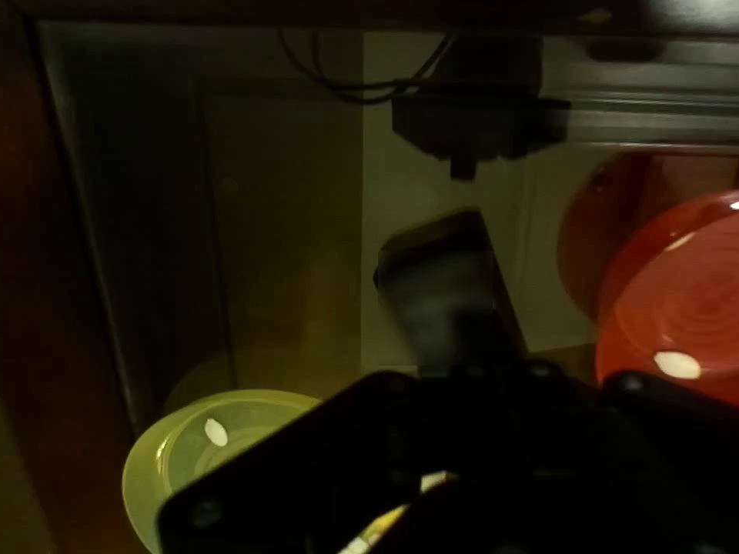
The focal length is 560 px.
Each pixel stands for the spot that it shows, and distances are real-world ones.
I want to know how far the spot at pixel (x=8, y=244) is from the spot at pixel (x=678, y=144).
about 35.1 cm
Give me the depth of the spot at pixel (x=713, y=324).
about 25.7 cm
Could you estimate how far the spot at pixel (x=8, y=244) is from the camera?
about 29.3 cm
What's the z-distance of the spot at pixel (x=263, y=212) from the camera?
about 36.7 cm
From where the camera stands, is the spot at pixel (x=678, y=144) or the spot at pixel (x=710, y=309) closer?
the spot at pixel (x=710, y=309)
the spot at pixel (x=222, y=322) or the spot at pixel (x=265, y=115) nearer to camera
the spot at pixel (x=265, y=115)
